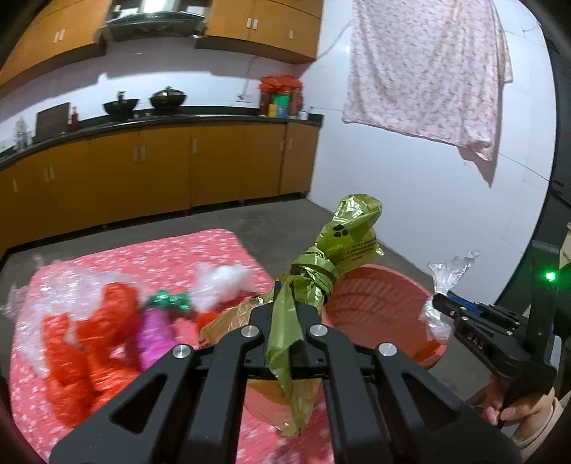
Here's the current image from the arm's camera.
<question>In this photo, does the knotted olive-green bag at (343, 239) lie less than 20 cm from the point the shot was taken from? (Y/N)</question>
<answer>Y</answer>
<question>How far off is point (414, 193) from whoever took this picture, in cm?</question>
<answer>Relative to the camera, point (414, 193) sits at a depth of 124.9 cm.</answer>
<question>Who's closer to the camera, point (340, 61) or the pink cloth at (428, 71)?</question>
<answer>Comparing point (340, 61) with the pink cloth at (428, 71), the nearer to the camera is the pink cloth at (428, 71).</answer>
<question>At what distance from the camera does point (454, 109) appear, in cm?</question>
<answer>Point (454, 109) is at a depth of 85.3 cm.</answer>
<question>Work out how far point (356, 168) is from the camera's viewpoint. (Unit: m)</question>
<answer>The estimated depth of point (356, 168) from the camera is 1.620 m.</answer>
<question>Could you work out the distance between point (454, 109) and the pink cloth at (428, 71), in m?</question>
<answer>Straight-line distance, point (454, 109) to the pink cloth at (428, 71): 0.314 m.</answer>
